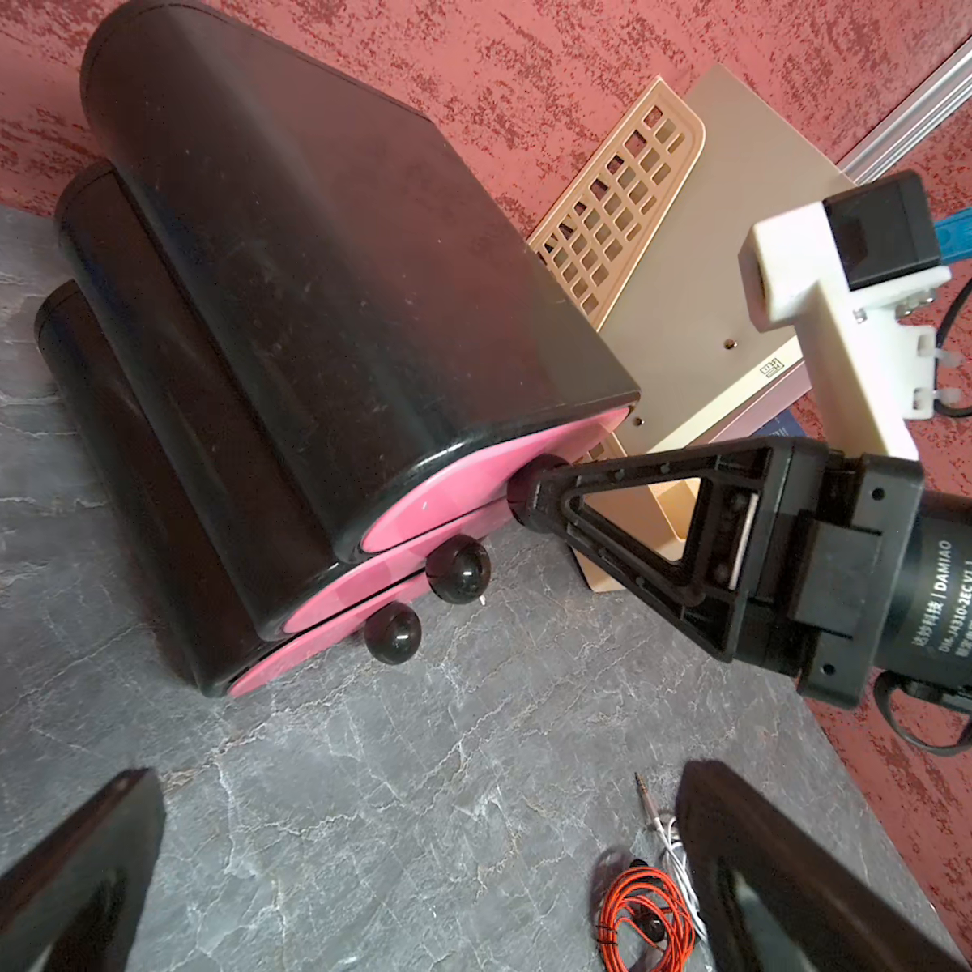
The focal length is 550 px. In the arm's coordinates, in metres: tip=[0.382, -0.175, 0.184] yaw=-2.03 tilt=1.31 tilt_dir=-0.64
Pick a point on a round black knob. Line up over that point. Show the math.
Round black knob: at (392, 629)
Spot straight below the gripper: (148, 934)
Offset right in the image ≈ 0.067 m
Offset up in the image ≈ 0.112 m
Image right, in the arm's axes = (cos(yaw), sin(yaw)) = (cos(-2.03), sin(-2.03)) = (-0.443, -0.896)
Image up, in the arm's axes = (-sin(yaw), cos(yaw)) = (0.896, -0.443)
Move = offset right · image right + offset up · image up = 0.067 · (-0.443, -0.896) + 0.112 · (0.896, -0.443) = (0.071, -0.110) m
New position = tip + move = (0.382, -0.175) + (0.071, -0.110) = (0.453, -0.285) m
Distance to move = √(0.071² + (-0.110)²) = 0.131 m
Lined up to begin with (within 0.02 m)? 0.131 ≥ 0.02, so no
